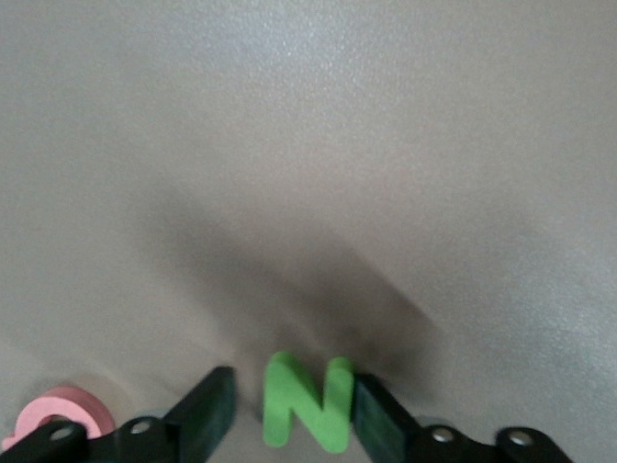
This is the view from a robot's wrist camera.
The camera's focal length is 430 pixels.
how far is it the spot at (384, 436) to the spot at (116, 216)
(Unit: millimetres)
About 110mm
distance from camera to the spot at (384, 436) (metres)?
About 0.119m
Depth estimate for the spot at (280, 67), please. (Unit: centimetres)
About 13.2cm
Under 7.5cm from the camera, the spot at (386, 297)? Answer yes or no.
No
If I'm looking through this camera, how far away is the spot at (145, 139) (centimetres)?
About 14.0cm
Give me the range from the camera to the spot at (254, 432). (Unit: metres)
About 0.154m
